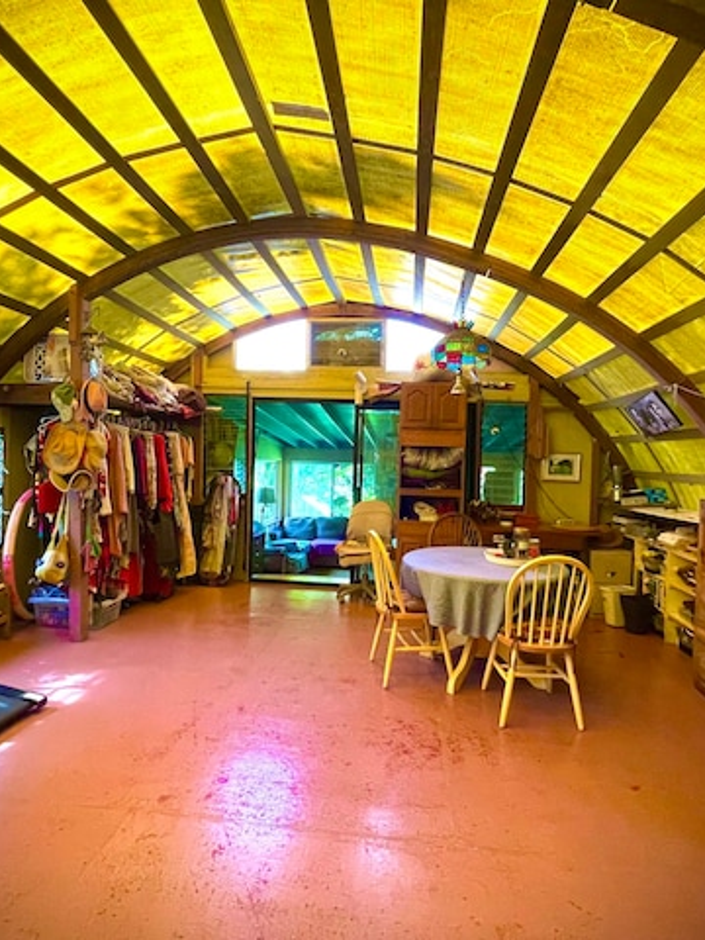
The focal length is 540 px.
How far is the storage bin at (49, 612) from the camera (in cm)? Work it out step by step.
Edge pixels: (33, 612), (68, 612)
True size ≈ 29.0 cm
Apparent size = 68 - 33 = 35 px
Depth = focal length × true size / apparent size = 540 × 29.0 / 35 = 447.4 cm
